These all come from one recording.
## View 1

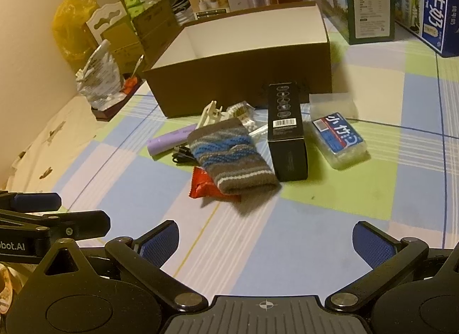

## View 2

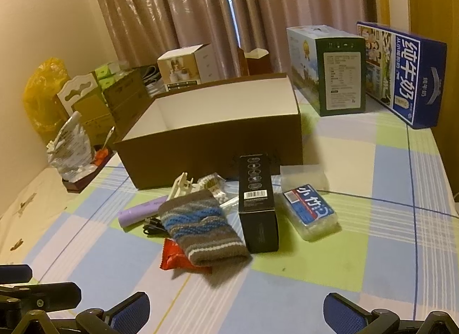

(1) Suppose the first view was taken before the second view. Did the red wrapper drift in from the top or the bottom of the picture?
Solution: The top
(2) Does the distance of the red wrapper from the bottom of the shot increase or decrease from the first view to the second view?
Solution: Decrease
